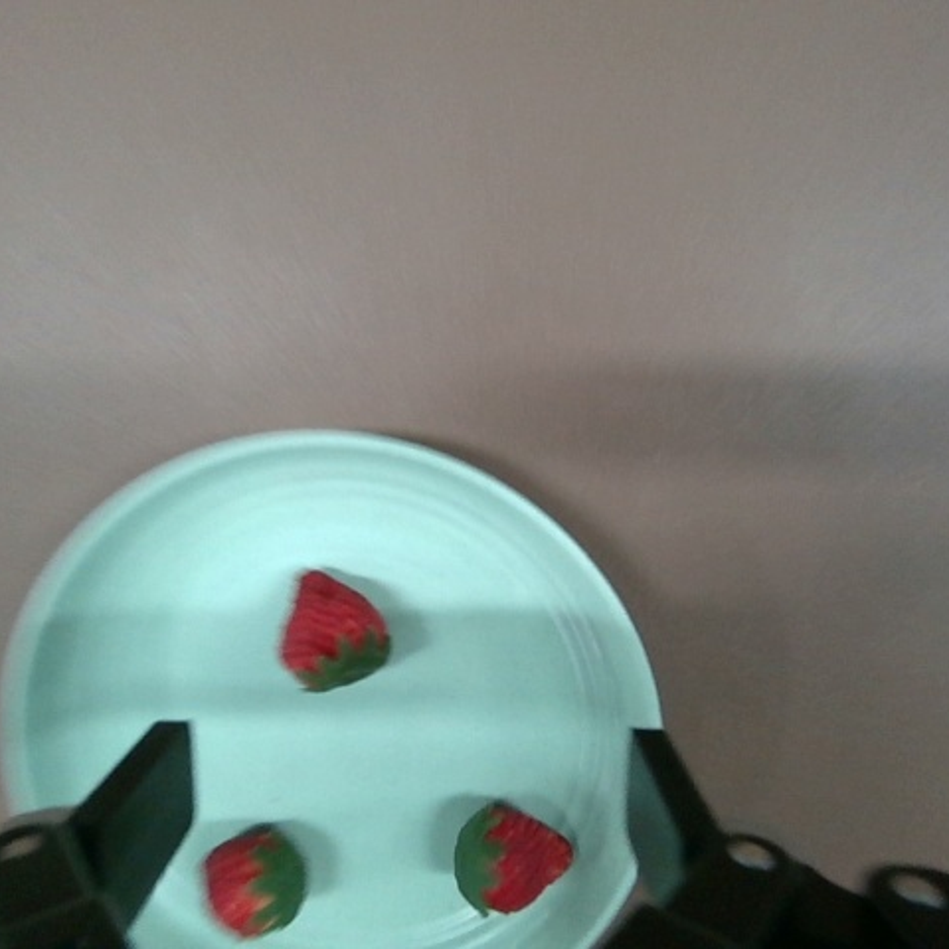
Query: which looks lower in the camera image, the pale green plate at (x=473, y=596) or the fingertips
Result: the fingertips
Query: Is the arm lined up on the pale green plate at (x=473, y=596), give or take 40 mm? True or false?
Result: true
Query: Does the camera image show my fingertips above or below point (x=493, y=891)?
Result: above
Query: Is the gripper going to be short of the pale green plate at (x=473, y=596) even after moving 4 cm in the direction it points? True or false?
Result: true
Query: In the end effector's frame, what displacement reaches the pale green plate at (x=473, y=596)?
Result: right: 15 mm, then up: 20 mm, then forward: 77 mm
